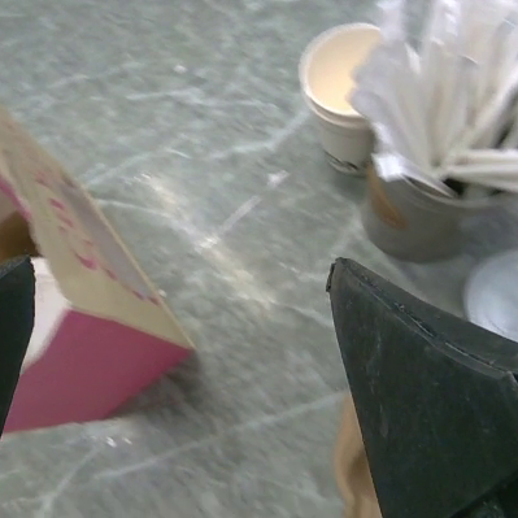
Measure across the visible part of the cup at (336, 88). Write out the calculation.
Physical size ≈ 13.3 cm
Opposite edges: (333, 166), (340, 26)
Size in pixels = sqrt((340 - 333)^2 + (166 - 26)^2) = 140 px
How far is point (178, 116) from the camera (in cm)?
56.8
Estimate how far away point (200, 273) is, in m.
0.50
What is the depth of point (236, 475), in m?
0.44
